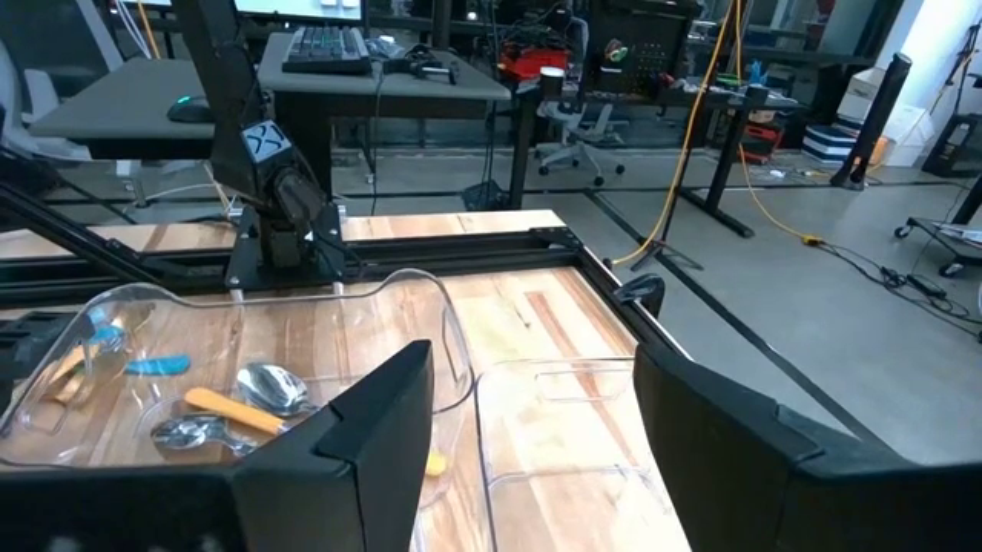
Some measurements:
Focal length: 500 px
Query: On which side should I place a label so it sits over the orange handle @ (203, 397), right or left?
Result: left
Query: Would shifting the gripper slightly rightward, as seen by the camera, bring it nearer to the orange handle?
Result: no
